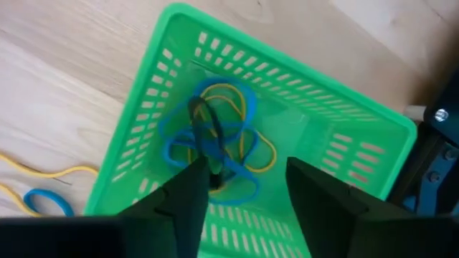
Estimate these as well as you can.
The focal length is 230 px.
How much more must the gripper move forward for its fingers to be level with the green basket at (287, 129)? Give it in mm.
68 mm

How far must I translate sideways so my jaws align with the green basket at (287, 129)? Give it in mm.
right 34 mm

